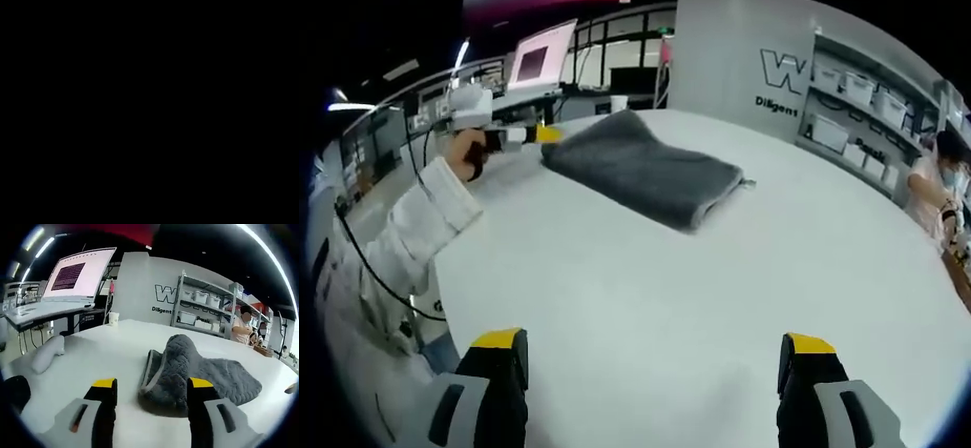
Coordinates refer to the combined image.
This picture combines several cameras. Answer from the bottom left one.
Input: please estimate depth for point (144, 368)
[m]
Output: I'd estimate 0.27m.
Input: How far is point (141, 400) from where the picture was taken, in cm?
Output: Depth: 15cm.
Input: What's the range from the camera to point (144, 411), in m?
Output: Around 0.12m.
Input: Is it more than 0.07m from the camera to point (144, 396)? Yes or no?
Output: yes
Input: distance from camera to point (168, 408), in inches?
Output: Maybe 5in.
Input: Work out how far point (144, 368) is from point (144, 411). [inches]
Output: ~6in
